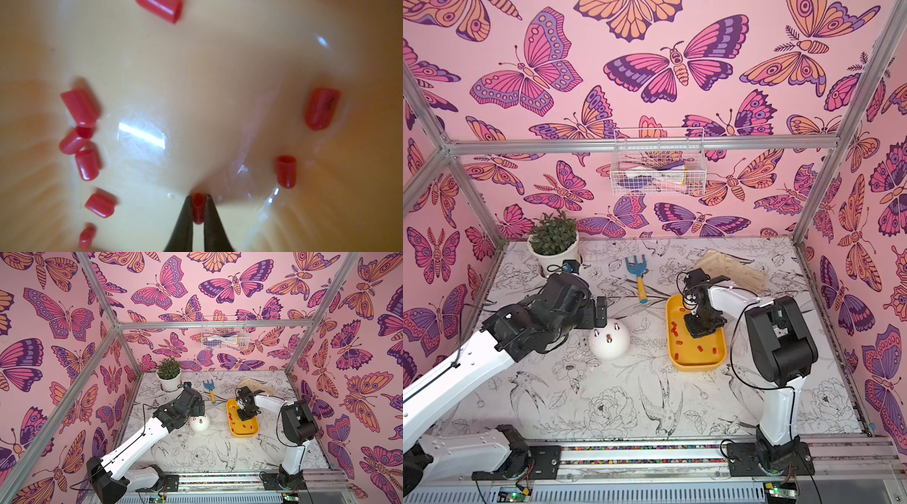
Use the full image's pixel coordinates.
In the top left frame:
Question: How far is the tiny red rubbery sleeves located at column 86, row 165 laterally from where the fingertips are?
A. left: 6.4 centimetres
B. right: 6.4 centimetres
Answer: A. left: 6.4 centimetres

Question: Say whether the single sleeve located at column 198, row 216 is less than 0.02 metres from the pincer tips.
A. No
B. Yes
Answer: B. Yes

